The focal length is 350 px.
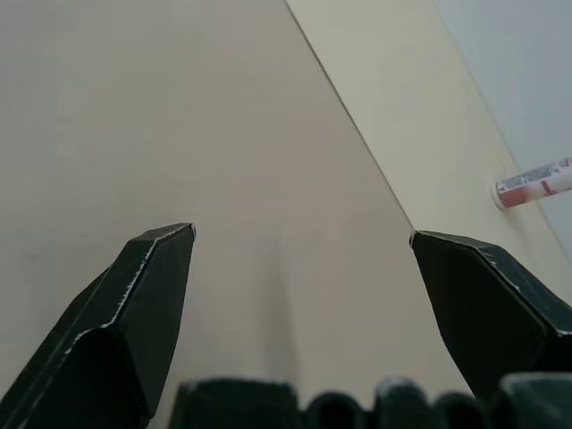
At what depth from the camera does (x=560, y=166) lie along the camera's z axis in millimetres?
384

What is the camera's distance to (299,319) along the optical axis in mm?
170

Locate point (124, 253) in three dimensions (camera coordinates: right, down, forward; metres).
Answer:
(-0.032, 0.008, 0.071)

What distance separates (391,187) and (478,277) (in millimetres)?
205

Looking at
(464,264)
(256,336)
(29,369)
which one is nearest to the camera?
(29,369)

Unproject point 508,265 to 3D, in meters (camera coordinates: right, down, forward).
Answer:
(0.044, 0.010, 0.067)

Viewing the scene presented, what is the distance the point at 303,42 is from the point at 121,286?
251 millimetres

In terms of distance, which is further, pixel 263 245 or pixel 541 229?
pixel 541 229

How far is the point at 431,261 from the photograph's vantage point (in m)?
0.090

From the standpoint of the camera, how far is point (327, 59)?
26.8cm

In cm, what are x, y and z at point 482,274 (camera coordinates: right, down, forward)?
(3.9, 1.2, 6.9)

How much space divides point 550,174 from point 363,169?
272 mm

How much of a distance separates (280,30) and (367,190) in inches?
5.08

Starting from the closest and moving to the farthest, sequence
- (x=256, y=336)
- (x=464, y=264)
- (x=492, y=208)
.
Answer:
(x=464, y=264) < (x=256, y=336) < (x=492, y=208)

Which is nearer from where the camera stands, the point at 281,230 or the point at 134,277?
the point at 134,277

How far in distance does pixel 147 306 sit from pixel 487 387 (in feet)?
0.221

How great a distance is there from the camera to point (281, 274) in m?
0.172

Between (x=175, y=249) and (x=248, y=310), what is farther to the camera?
(x=248, y=310)

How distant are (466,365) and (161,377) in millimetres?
64

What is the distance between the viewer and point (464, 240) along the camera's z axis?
0.079 meters

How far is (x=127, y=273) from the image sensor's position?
0.065 m

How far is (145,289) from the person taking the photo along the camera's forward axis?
65mm

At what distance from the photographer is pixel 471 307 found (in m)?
0.072
